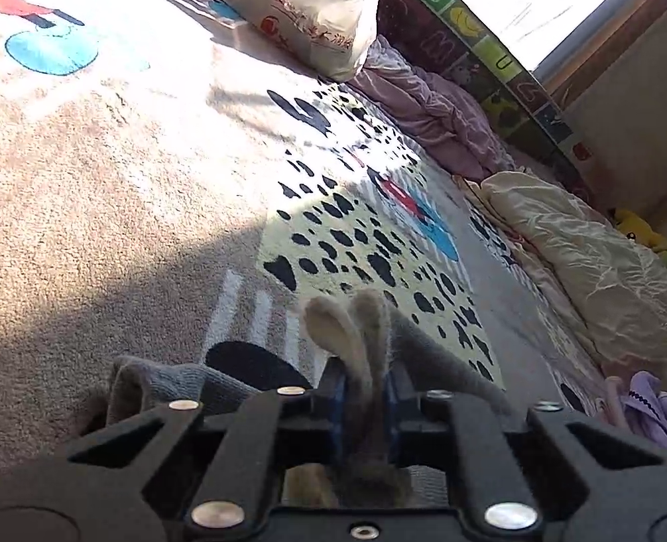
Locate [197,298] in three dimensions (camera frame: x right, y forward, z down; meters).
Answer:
(-0.075, 0.265, 0.015)

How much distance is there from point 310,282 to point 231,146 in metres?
0.161

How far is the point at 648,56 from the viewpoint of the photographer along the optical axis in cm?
148.5

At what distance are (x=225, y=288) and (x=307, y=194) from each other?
218 millimetres

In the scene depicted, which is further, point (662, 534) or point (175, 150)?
point (175, 150)

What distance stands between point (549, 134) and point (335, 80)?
1.034 m

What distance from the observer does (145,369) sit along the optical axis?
15.5 centimetres

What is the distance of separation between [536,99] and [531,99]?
0.021 meters

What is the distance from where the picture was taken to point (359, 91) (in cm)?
113.7

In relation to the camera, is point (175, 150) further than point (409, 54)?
No

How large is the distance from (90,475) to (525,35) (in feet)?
6.272

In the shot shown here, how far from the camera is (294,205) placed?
1.467 feet

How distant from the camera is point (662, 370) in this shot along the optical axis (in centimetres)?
93.8

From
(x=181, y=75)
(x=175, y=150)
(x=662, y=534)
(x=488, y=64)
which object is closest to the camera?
(x=662, y=534)

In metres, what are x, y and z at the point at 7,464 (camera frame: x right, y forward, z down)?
(-0.111, 0.131, 0.066)

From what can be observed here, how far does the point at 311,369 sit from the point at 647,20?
1.919 metres

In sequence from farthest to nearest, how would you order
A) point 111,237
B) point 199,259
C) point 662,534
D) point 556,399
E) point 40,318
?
point 556,399, point 199,259, point 111,237, point 40,318, point 662,534

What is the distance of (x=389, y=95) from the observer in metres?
1.180

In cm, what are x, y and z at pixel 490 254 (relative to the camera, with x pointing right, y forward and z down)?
(30.2, 92.2, -3.1)

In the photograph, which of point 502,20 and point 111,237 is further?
point 502,20

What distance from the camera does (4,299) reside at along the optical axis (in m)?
0.172

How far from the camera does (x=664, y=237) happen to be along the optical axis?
1.734 metres

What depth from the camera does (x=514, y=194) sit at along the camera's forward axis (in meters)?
1.180
